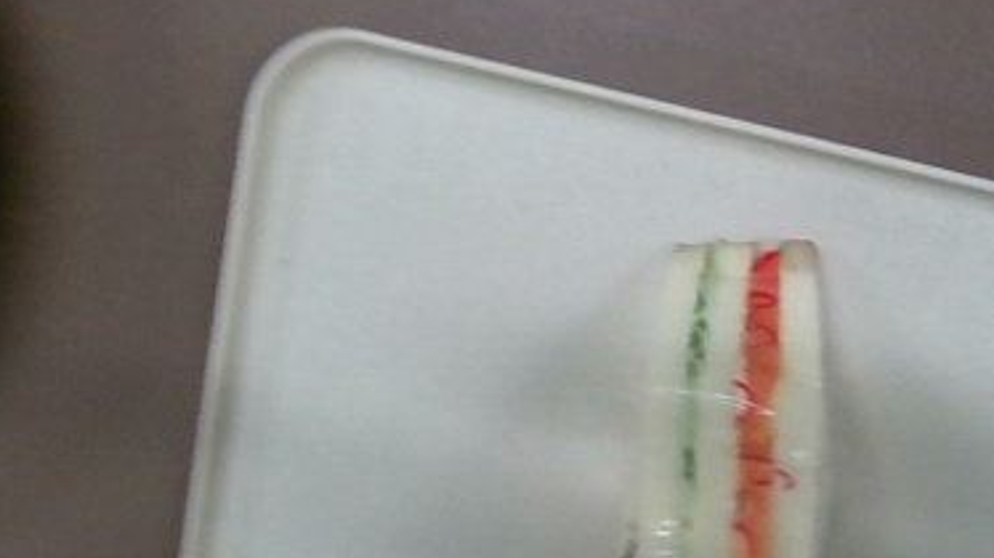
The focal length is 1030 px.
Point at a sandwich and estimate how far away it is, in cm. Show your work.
Location: (729, 482)
Endpoints: (638, 462), (828, 489)
Size in pixels = sqrt((828 - 638)^2 + (489 - 462)^2) = 192 px
Physical size ≈ 5.4 cm
Distance from the camera = focal length * physical size / size in pixels = 1030 * 5.4 / 192 = 29.0 cm
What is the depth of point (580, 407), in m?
0.353
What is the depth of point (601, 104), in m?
0.332
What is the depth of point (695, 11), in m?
0.326
